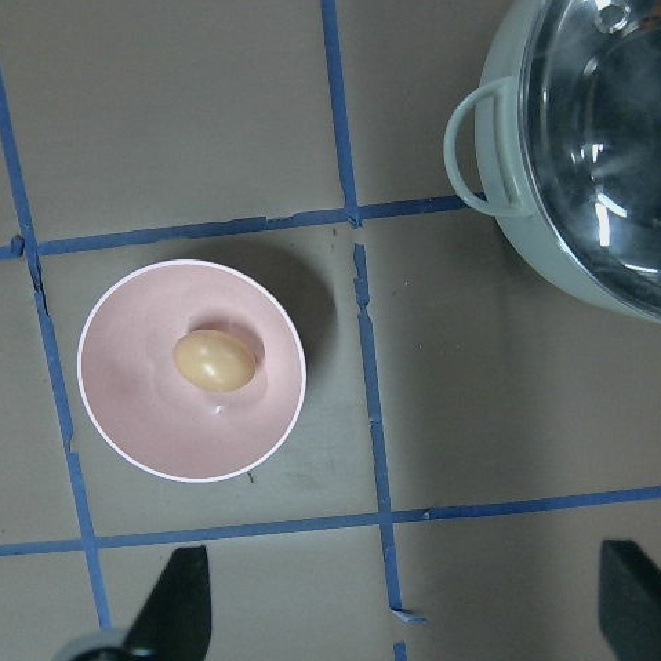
If the photo is flipped horizontally, on which side of the lid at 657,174 would the egg at 213,358 appear: left or right?
Right

From the camera's view, to catch the egg at 213,358 before it topples sideways into the lid, put the support on its right or left side?
Right

